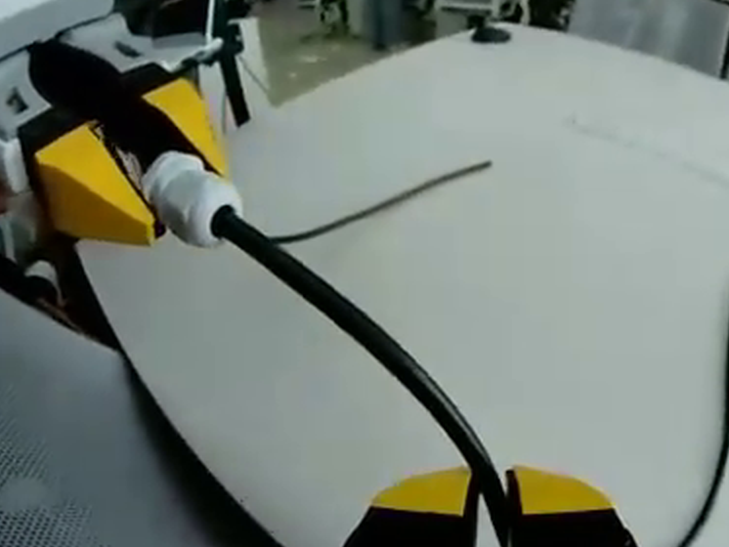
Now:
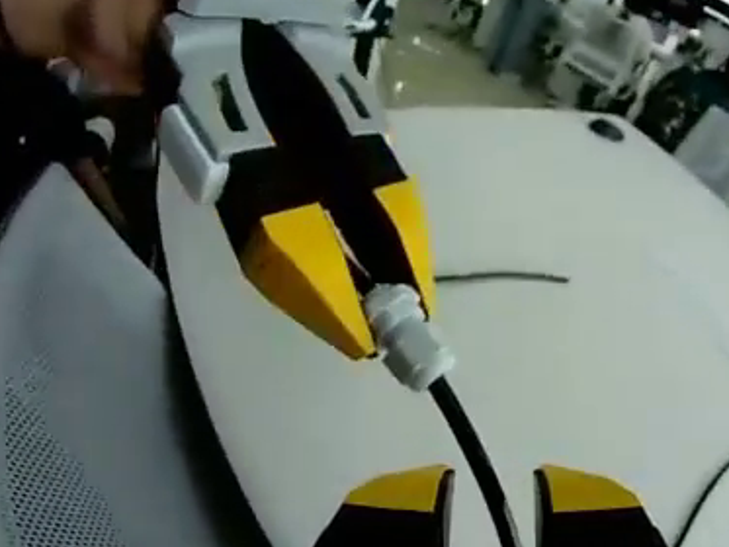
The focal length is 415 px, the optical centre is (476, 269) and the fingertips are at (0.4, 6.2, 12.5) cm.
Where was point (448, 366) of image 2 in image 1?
[225, 197]
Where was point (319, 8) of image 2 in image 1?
[81, 6]
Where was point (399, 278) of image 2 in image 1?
[170, 149]
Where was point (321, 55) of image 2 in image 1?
[95, 39]
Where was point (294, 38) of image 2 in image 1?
[70, 39]
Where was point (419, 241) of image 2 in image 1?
[194, 117]
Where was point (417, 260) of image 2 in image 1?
[194, 133]
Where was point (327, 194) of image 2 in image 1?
[98, 117]
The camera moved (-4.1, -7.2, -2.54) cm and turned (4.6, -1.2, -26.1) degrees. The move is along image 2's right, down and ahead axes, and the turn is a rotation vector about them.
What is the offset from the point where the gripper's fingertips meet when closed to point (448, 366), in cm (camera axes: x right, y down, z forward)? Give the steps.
Match in image 1: (225, 197)
Lens distortion: too large to triangulate
Estimated depth ≈ 11.8 cm
Right of the camera = (x − centre x) × depth ÷ focal length = (448 − 476) × 11.8 ÷ 415 = -0.8 cm
Down from the camera = (y − centre y) × depth ÷ focal length = (366 − 269) × 11.8 ÷ 415 = 2.8 cm
Offset = (right, down, depth) − fingertips = (-0.8, 2.8, 11.8) − (0.4, 6.2, 12.5) = (-1.2, -3.4, -0.7) cm
Between the fingers? no
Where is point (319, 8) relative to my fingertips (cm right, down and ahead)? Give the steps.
Match in image 1: (81, 6)
Lens distortion: too large to triangulate
Estimated depth ≈ 13.3 cm
Right of the camera ≈ -6.3 cm
Down from the camera ≈ -10.4 cm
Offset = (right, down, depth) − fingertips = (-6.3, -10.4, 13.3) − (0.4, 6.2, 12.5) = (-6.7, -16.6, 0.8) cm
Between the fingers? no
